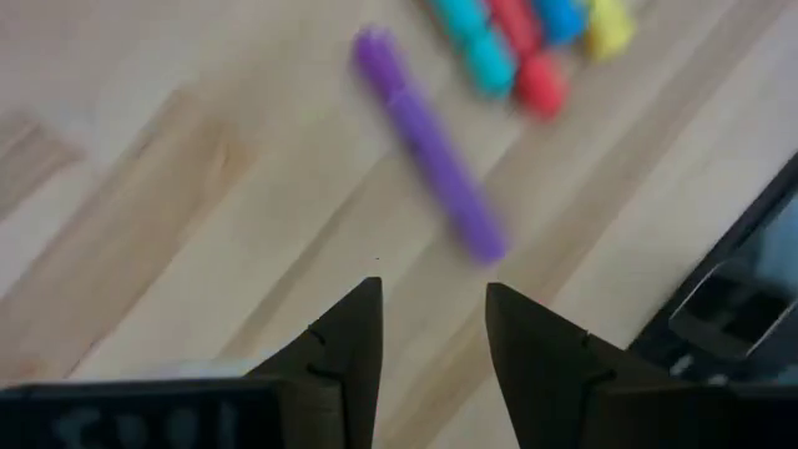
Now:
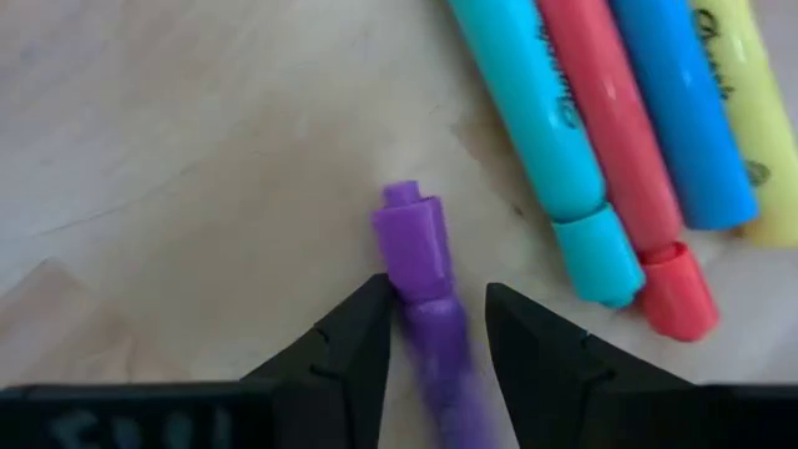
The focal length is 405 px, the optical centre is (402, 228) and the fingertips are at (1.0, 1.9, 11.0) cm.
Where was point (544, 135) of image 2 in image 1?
out of view
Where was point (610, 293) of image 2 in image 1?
[494, 82]
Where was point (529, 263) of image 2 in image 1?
[448, 82]
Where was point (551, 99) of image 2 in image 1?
out of view
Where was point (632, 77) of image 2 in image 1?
out of view
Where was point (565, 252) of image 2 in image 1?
[467, 63]
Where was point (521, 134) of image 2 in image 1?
out of view
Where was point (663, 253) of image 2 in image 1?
[531, 55]
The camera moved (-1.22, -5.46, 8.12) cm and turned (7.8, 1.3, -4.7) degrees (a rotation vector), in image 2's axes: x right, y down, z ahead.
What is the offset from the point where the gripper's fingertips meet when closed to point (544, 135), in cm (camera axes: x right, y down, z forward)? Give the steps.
Match in image 1: out of view, so can't triangulate
Depth by eye ≈ 9.8 cm
Right of the camera = (x - centre x) * depth / focal length = (544 - 402) * 9.8 / 405 = 3.4 cm
Down from the camera = (y - centre y) * depth / focal length = (135 - 228) * 9.8 / 405 = -2.3 cm
From the fingertips = (right, down, depth) - fingertips = (3.4, -2.3, 9.8) - (1.0, 1.9, 11.0) = (2.4, -4.2, -1.2) cm
Is that point where the fingertips would close? no
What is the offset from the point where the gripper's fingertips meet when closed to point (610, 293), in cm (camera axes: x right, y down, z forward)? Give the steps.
Match in image 1: (494, 82)
Lens distortion: small
Without the rotation = (494, 82) rotated by (-7.8, -1.3, 4.7) degrees = (490, 149)
Parallax in y = 149 - 293 = -144 px
Pixels from centre = 149 - 228 = -79 px
Depth = (focal length * move down - pixels from centre * move ahead) / parallax = (405 * (-5.46) - (-79) * 8.12) / (-144) = (-2211.3 - (-641.48)) / (-144) = -1569.82 / (-144) = 10.9 cm
Right of the camera = (x - centre x) * depth / focal length = (610 - 402) * 10.9 / 405 = 5.6 cm
Down from the camera = (y - centre y) * depth / focal length = (293 - 228) * 10.9 / 405 = 1.7 cm
From the fingertips = (right, down, depth) - fingertips = (5.6, 1.7, 10.9) - (1.0, 1.9, 11.0) = (4.6, -0.2, -0.1) cm
Is that point where the fingertips would close? maybe
